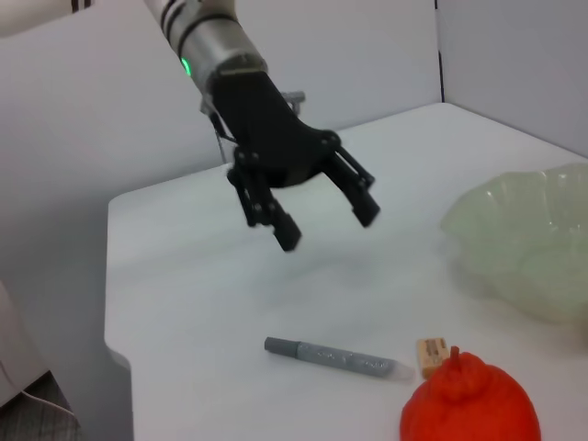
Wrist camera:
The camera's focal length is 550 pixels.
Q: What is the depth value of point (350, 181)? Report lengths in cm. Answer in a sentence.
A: Along the camera's viewing axis, point (350, 181) is 43.8 cm out.
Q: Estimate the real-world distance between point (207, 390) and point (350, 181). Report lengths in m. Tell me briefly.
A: Straight-line distance, point (207, 390) to point (350, 181): 0.208 m.
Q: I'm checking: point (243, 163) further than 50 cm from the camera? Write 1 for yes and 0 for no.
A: 0
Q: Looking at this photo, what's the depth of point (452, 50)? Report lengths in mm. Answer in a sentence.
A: In camera coordinates, point (452, 50) has a depth of 922 mm.
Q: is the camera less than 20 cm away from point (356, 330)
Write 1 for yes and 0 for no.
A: 0
